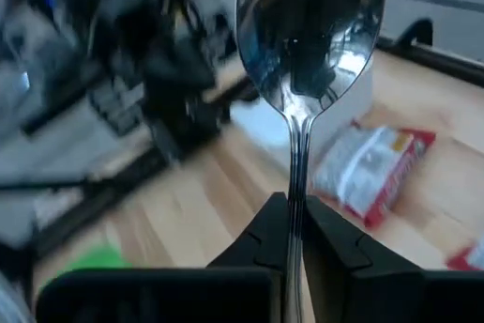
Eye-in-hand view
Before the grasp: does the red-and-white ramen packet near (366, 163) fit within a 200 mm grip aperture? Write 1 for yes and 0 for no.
1
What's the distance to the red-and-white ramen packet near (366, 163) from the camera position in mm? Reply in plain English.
The z-distance from the camera to the red-and-white ramen packet near (366, 163) is 369 mm.
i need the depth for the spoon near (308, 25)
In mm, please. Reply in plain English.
Measured from the camera, the spoon near (308, 25) is 82 mm away.
